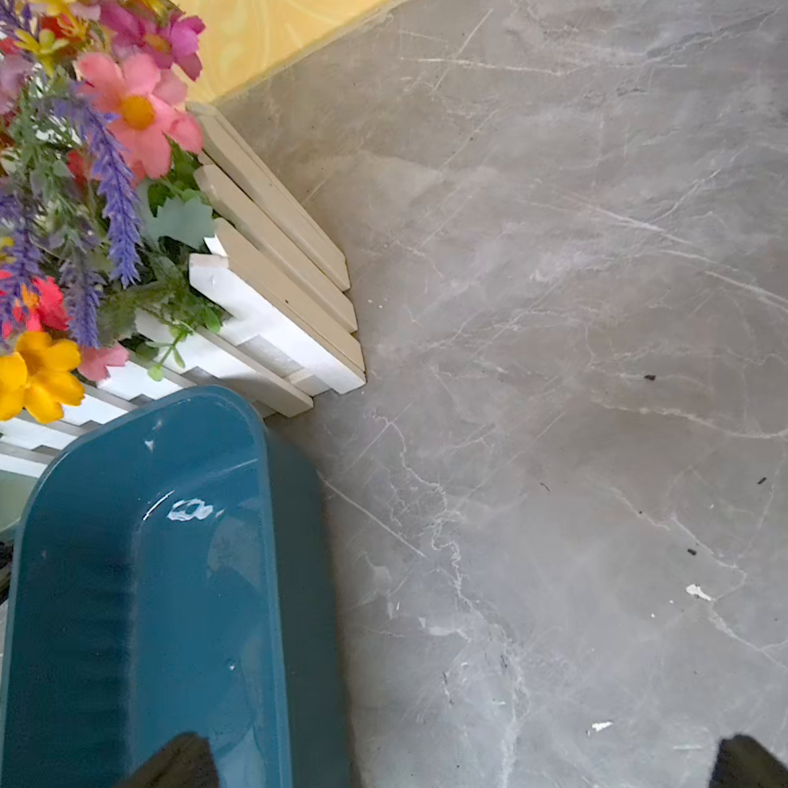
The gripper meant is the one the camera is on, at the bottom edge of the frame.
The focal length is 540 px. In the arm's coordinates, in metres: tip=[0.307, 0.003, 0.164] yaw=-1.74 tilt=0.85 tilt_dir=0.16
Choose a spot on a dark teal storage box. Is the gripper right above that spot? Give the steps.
Dark teal storage box: pixel (174, 601)
Spot straight below the gripper: (581, 696)
Gap right in the picture: about -0.238 m
Gap up in the picture: about 0.043 m
Picture right, in the arm's axes = (cos(yaw), sin(yaw)) = (cos(-1.74), sin(-1.74)) = (-0.168, -0.986)
Picture up, in the arm's axes = (-sin(yaw), cos(yaw)) = (0.986, -0.168)
Move = gap right * picture right + gap up * picture up = -0.238 * (-0.168, -0.986) + 0.043 * (0.986, -0.168) = (0.082, 0.227) m
Goal = tip + move = (0.307, 0.003) + (0.082, 0.227) = (0.389, 0.230) m
Length of the move = sqrt(0.082^2 + 0.227^2) = 0.241 m
Lined up (within 0.02 m)? 0.241 >= 0.02, so no
